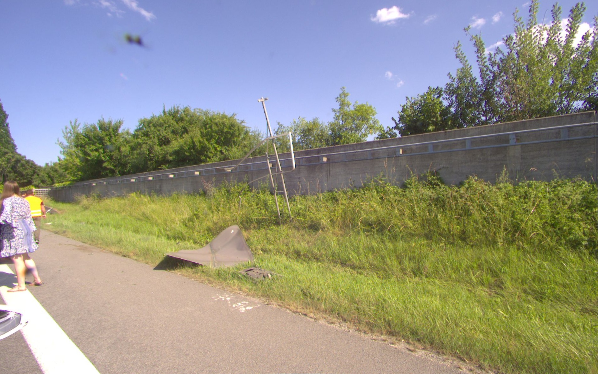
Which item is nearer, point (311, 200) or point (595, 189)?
point (595, 189)

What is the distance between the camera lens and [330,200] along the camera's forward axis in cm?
913

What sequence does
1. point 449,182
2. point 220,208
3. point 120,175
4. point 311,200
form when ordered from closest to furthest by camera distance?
point 449,182, point 311,200, point 220,208, point 120,175

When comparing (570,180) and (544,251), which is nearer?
(544,251)

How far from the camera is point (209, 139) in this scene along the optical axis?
16454 millimetres

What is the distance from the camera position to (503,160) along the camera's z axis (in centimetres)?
681

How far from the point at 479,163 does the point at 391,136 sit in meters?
3.44

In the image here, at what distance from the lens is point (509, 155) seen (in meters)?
6.78

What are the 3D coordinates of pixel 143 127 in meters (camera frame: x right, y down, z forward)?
(-10.07, -4.07, 19.77)

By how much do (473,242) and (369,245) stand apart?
2.04 metres

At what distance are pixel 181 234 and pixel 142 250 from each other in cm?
296

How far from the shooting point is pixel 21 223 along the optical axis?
486 centimetres

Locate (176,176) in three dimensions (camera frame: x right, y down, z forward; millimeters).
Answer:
(-6579, -834, 16321)

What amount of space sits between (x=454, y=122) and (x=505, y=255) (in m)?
4.88

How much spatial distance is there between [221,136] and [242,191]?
767 centimetres

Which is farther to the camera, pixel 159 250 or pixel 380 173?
pixel 380 173

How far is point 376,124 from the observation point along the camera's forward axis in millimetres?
12982

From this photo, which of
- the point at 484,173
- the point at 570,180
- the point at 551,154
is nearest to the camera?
the point at 570,180

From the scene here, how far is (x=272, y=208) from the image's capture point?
982 centimetres

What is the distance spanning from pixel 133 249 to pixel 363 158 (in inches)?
266

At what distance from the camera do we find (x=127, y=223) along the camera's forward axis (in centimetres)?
1436

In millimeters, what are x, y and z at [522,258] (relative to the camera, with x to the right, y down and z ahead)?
(3765, 1062, 5164)

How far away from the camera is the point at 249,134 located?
694 inches
